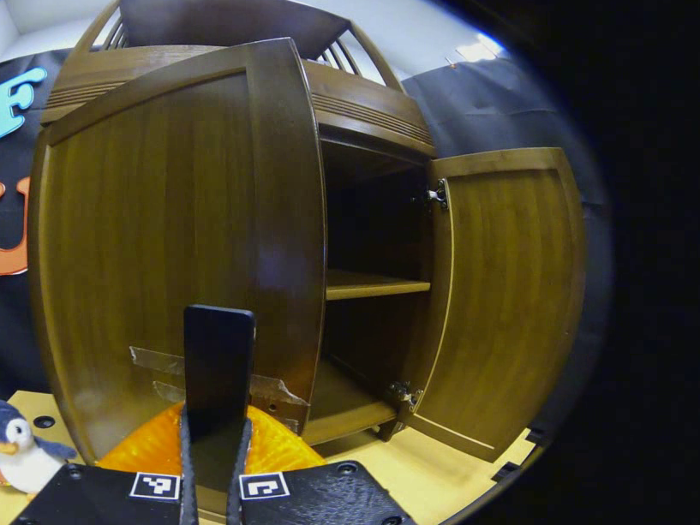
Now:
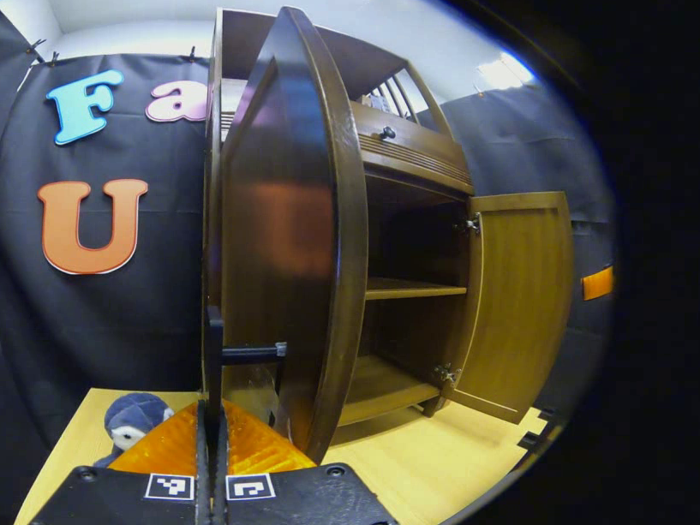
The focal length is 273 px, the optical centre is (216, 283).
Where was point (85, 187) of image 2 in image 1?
[0, 187]
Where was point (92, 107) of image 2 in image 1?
[13, 106]
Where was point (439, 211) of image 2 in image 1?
[394, 182]
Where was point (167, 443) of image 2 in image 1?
on the gripper
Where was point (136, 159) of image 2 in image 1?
hidden
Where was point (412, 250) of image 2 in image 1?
[361, 235]
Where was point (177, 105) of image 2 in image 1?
hidden
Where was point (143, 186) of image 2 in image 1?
hidden
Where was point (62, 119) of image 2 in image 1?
out of view
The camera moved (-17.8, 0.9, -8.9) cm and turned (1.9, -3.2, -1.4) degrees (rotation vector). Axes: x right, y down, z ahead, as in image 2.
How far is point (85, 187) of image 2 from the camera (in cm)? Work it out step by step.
Match in image 1: (0, 187)
Lens distortion: too large to triangulate
Depth ≈ 64.1 cm
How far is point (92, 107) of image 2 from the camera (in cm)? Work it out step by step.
Match in image 1: (13, 106)
Lens distortion: too large to triangulate
Depth ≈ 61.3 cm
